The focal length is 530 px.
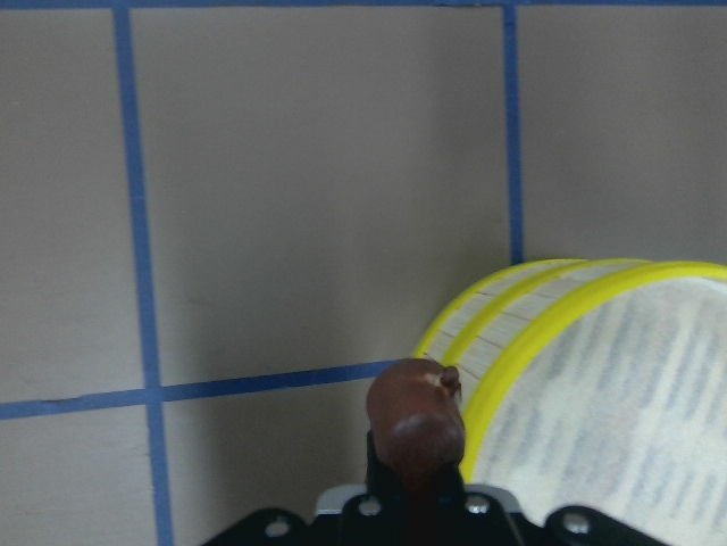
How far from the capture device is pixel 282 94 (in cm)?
32.7

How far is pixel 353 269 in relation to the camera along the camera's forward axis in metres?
0.340

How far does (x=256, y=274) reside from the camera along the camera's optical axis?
0.331 metres

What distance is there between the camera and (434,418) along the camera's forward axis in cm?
12.7

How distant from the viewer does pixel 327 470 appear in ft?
1.128

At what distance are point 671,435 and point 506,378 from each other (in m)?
0.127

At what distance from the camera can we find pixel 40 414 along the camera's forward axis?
0.315m

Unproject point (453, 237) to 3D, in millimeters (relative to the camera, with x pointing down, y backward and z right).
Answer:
(-23, -349, 57)

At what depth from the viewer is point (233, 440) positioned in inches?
13.13

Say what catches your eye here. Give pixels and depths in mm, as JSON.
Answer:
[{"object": "dark reddish-brown bun", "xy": [417, 418], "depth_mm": 126}]

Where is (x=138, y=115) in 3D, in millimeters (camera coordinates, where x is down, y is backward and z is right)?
(-94, -315, -138)

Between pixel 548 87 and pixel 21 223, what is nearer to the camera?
pixel 21 223

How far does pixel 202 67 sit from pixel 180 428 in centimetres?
22.3

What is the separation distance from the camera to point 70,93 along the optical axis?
0.309m

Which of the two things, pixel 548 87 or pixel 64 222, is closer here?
pixel 64 222

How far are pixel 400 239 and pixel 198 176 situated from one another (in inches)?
5.21

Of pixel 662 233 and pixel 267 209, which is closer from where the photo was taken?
pixel 267 209

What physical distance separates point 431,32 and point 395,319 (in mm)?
187
